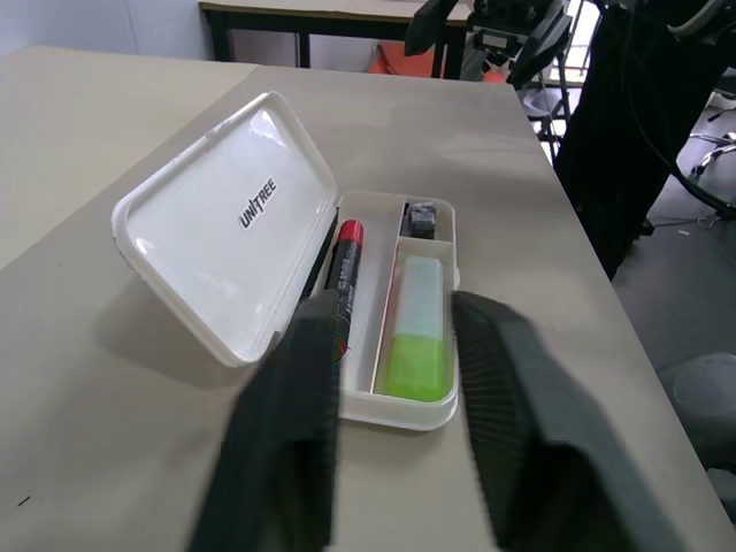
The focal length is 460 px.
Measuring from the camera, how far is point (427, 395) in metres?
0.194

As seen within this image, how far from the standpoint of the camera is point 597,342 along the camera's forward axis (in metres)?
0.253

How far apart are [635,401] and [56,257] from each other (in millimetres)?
355

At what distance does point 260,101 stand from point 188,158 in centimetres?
8.7

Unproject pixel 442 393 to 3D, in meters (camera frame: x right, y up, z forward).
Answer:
(0.032, -0.050, 0.196)

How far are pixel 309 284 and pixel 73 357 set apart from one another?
126 millimetres

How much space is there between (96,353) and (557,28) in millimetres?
362

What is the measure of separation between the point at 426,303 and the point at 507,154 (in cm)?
27.2

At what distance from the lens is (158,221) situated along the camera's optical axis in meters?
0.174

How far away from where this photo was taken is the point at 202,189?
0.660ft

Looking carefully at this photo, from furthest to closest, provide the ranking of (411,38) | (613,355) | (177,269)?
1. (411,38)
2. (613,355)
3. (177,269)

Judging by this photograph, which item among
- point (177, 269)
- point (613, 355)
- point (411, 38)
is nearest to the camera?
point (177, 269)

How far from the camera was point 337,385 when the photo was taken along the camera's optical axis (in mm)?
68

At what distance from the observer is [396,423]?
0.197 m

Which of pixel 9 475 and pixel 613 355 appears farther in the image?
pixel 613 355

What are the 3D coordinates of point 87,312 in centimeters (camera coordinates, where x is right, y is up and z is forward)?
(-15.8, -1.9, 25.3)

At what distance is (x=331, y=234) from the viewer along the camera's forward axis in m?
0.301

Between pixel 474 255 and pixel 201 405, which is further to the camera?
pixel 474 255

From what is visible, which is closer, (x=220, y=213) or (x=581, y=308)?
(x=220, y=213)

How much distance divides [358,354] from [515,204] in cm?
21.2

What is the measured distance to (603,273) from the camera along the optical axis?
0.999ft

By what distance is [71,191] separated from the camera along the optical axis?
36.6cm

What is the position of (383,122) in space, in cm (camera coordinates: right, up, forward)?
(1.8, 17.1, 49.4)
